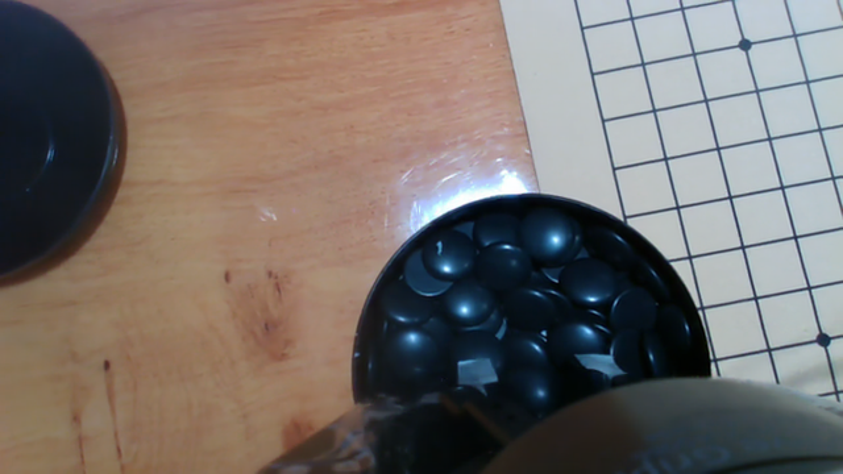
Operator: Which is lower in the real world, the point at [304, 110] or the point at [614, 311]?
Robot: point at [304, 110]
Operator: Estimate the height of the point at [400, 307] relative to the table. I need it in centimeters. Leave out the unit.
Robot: 3.6
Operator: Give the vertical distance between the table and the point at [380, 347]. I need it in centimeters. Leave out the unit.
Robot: 3.7
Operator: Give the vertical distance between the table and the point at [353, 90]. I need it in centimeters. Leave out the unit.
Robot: 0.0
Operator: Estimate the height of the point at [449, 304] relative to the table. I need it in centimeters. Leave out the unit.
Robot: 3.4
